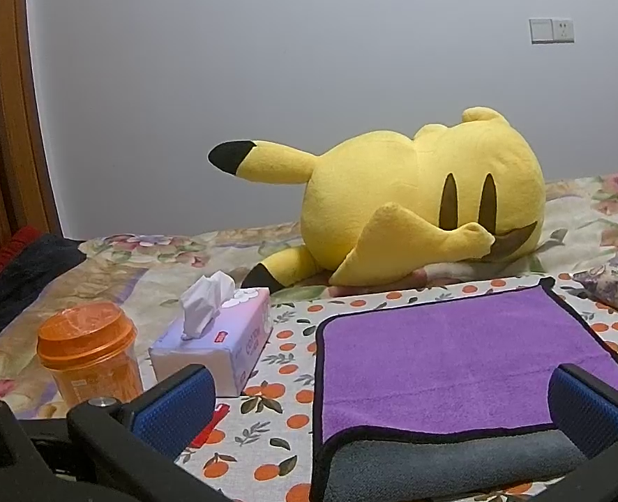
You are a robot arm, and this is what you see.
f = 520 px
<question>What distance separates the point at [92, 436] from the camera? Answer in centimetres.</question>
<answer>I'd estimate 8.5 cm.</answer>
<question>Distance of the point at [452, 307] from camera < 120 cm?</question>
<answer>Yes.</answer>
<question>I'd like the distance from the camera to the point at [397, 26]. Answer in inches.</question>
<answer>The depth is 65.8 in.</answer>
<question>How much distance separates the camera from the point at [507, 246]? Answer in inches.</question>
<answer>Maybe 28.8 in.</answer>
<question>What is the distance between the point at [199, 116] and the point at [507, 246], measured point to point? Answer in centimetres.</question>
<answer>138.1 cm or so.</answer>
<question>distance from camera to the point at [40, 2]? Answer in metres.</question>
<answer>1.729 m.</answer>
